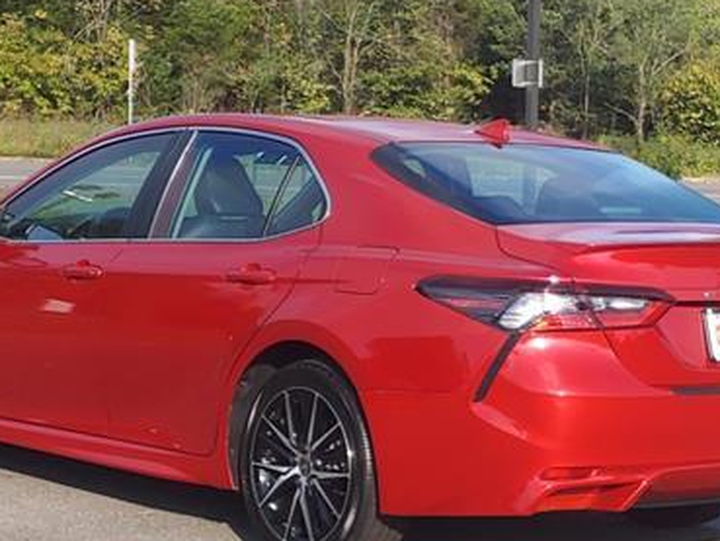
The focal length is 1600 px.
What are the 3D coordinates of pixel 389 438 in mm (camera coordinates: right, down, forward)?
(95, 543, 5164)

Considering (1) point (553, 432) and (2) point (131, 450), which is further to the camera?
(2) point (131, 450)

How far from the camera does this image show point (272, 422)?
560 cm

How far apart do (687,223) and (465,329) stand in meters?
1.06

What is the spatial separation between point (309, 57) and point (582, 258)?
48.6 metres

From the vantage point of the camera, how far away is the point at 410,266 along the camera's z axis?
17.2ft

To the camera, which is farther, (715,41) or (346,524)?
(715,41)

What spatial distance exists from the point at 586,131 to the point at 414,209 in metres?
49.3

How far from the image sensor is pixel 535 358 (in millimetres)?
4898

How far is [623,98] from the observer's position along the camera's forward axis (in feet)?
175

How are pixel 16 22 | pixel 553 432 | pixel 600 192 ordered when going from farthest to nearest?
1. pixel 16 22
2. pixel 600 192
3. pixel 553 432

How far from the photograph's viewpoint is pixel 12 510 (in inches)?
255

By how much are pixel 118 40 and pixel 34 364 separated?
45.9m

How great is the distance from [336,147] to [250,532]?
150 cm

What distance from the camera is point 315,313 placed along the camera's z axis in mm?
5432

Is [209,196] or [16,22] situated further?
[16,22]

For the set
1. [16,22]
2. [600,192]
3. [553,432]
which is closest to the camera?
[553,432]

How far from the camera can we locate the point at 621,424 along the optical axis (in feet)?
16.2

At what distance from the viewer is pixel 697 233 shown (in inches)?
211

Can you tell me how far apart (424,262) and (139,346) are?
1.42 metres

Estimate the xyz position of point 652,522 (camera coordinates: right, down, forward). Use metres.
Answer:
(1.16, 1.00, 6.30)

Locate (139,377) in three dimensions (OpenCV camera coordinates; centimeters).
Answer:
(-84, 41, 613)

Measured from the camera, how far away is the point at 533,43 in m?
23.1
